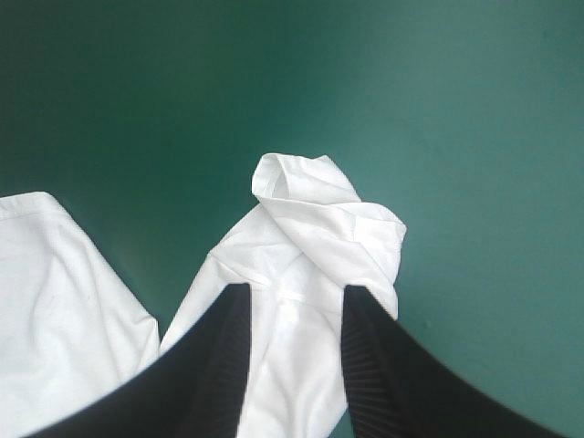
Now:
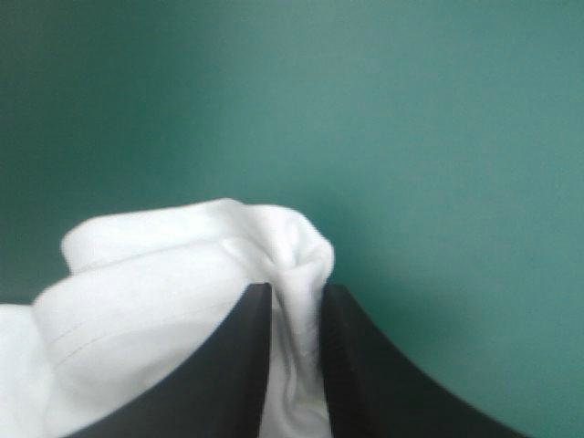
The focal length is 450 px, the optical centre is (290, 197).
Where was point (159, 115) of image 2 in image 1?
[421, 103]
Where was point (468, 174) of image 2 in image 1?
[568, 155]
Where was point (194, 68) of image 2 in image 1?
[442, 86]
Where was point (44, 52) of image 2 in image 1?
[373, 68]
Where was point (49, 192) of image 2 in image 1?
[362, 128]
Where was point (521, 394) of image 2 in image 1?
[575, 259]
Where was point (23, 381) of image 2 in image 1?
[338, 203]
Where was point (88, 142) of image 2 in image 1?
[385, 110]
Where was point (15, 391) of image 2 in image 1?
[335, 205]
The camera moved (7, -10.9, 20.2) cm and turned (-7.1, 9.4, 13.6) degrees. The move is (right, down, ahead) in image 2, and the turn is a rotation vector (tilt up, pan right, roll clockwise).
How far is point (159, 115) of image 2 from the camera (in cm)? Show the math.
Same point in image 1: (421, 103)
Lens distortion: small
With the camera's turn undone = (421, 103) rotated by (7.1, -9.4, -13.6) degrees = (316, 27)
Shift in x = 316 - 159 = 157 px
Pixels from centre = 316 - 290 = 26 px
Depth = (focal length * move right - pixels from centre * move ahead) / shift = (450 * 7 - 26 * 20.2) / 157 = (3150 - 525.2) / 157 = 2624.8 / 157 = 16.7 cm
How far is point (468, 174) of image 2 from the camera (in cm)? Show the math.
Same point in image 1: (568, 155)
Lens distortion: small
With the camera's turn undone = (568, 155) rotated by (7.1, -9.4, -13.6) degrees = (458, 51)
Shift in y = 51 - 174 = -123 px
Pixels from centre = 51 - 197 = -146 px
Depth = (focal length * move down - pixels from centre * move ahead) / shift = (450 * (-10.9) - (-146) * 20.2) / (-123) = (-4905 - (-2949.2)) / (-123) = -1955.8 / (-123) = 15.9 cm
